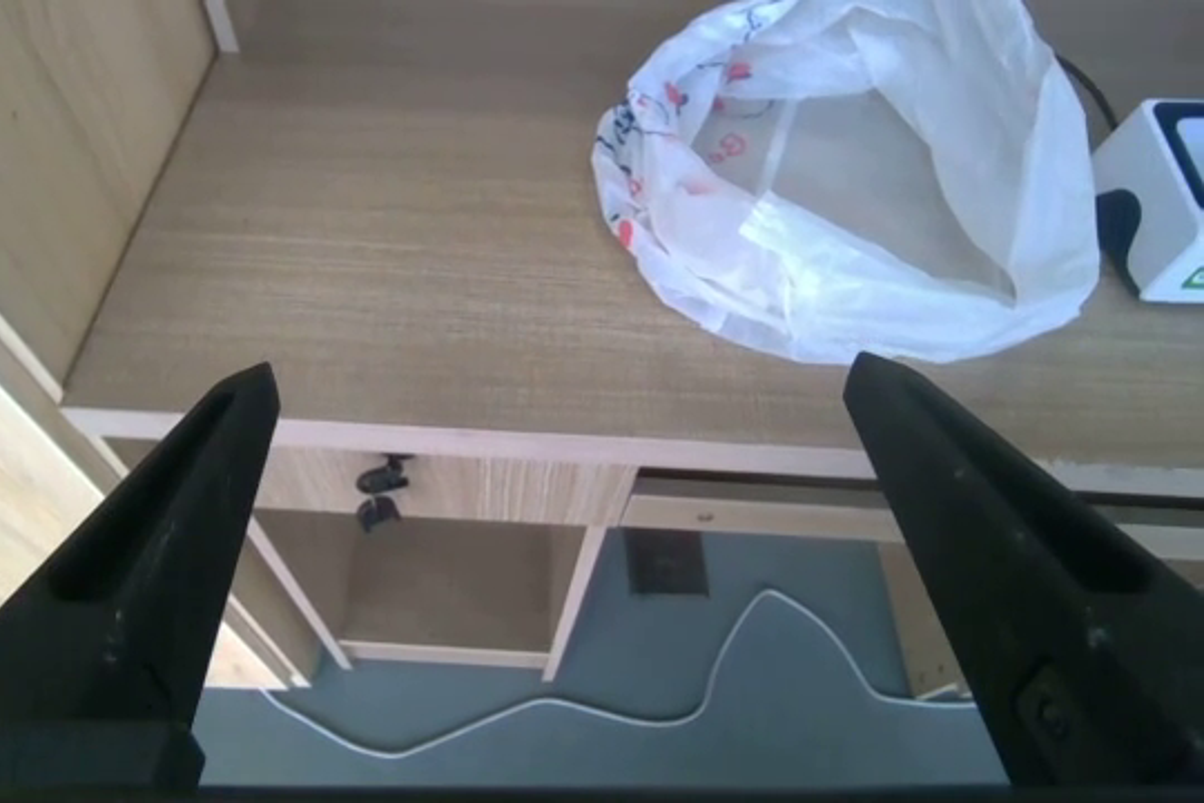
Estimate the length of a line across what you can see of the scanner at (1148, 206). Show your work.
Real span ≈ 12.4 cm
Endpoints: (1148, 99), (1148, 302)
Apparent span = 302 − 99 = 203 px
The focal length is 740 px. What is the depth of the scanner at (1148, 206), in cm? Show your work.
Depth = focal length × real span / apparent span = 740 × 12.4 / 203 = 45.2 cm
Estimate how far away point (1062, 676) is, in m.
0.08
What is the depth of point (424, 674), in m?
1.01
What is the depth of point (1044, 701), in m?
0.08
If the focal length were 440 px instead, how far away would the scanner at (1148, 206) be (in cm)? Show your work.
Depth = focal length × real span / apparent span = 440 × 12.4 / 203 = 26.9 cm
